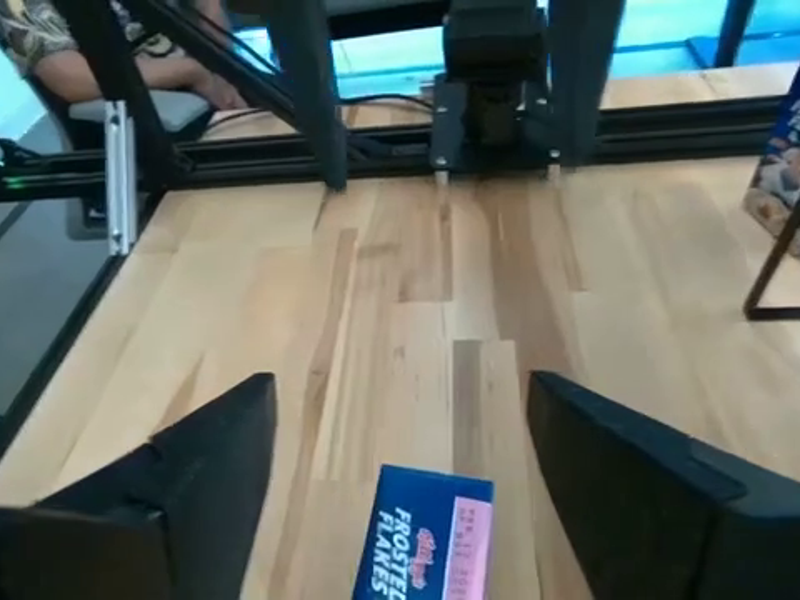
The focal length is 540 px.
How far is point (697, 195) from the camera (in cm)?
47.5
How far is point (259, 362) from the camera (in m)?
0.414
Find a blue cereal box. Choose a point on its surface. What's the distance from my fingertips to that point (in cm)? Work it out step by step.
Where the fingertips would meet: pixel (409, 391), depth ≈ 10.9 cm
Blue cereal box: pixel (430, 519), depth ≈ 18.7 cm
Forward = object depth - fingertip depth = 18.7 - 10.9 = 7.8 cm
Right of the fingertips ≈ 1.5 cm
Down from the fingertips ≈ 5.8 cm
Distance = sqrt(forward^2 + right^2 + down^2) = sqrt(7.8^2 + 1.5^2 + 5.8^2) = 9.8 cm
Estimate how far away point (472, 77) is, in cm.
48.6
